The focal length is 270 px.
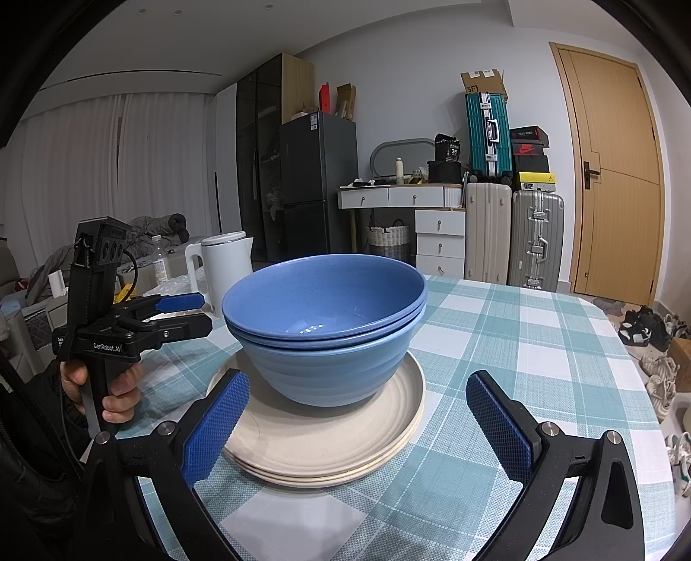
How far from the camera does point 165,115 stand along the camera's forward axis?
2.16 m

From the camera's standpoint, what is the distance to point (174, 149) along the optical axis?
2.47 metres

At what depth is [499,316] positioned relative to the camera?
1.486 ft

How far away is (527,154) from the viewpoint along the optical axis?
1449mm

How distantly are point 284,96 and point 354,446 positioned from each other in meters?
3.08

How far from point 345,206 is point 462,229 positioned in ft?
3.40

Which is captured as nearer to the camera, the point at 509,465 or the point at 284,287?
the point at 509,465

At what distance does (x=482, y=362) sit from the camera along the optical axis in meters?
0.33

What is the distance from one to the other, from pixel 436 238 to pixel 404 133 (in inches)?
45.51

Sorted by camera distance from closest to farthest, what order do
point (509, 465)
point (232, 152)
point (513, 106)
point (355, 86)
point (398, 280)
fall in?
point (509, 465) → point (398, 280) → point (513, 106) → point (355, 86) → point (232, 152)

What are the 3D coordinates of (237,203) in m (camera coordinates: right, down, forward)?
(-1.521, -1.193, 2.964)

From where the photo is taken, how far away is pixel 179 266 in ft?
3.90

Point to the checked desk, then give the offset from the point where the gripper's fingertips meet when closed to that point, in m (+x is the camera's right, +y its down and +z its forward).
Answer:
(518, 345), offset (0.250, 0.039, 0.226)

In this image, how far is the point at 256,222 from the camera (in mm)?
2958

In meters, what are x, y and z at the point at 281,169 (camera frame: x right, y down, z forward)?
(-0.776, -1.307, 2.408)

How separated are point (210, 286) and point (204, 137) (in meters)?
3.50

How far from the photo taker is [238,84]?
2338mm

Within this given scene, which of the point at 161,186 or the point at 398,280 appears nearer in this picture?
the point at 398,280
